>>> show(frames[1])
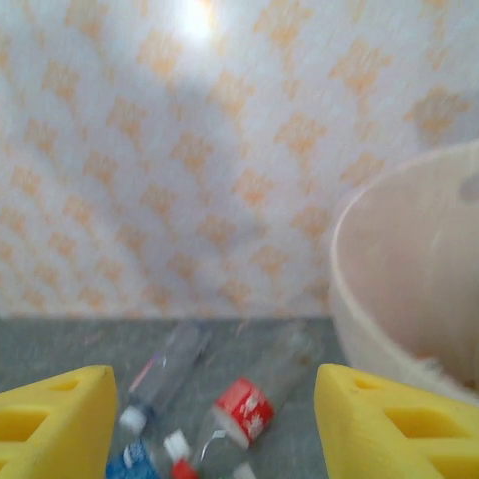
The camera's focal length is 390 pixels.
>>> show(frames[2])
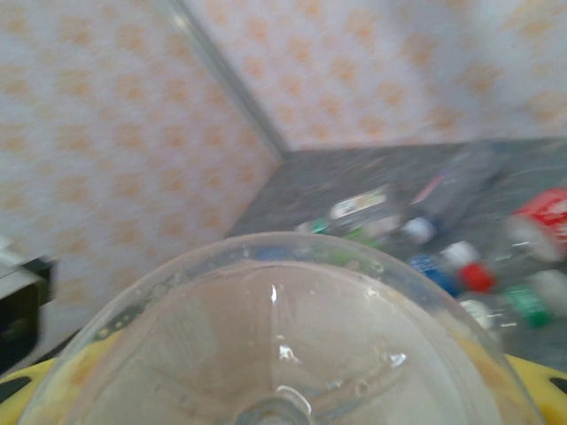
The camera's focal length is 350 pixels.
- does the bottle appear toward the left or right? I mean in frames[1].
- left
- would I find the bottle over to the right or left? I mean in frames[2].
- right
